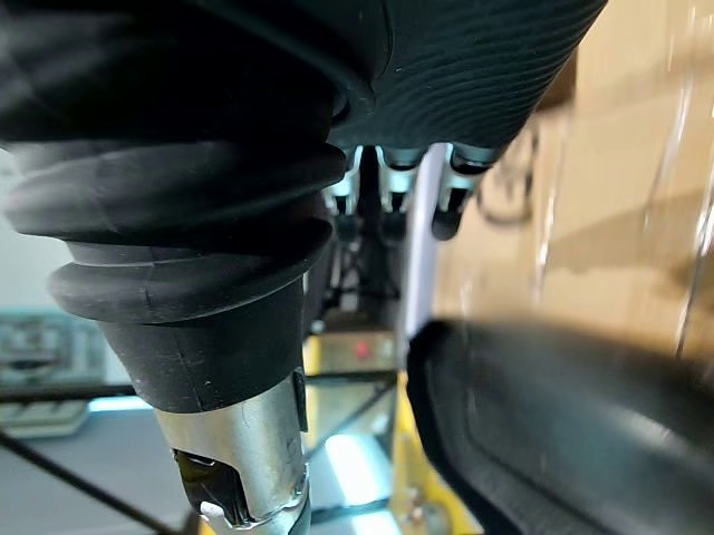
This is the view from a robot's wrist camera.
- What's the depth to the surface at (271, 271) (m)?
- 0.061m.
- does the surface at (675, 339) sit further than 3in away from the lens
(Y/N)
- Y.
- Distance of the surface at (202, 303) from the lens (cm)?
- 5.6cm.
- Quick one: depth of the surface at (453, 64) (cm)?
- 6.4cm.
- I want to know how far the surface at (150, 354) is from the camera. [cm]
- 6.4cm.
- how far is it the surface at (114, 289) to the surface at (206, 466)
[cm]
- 4.8cm.
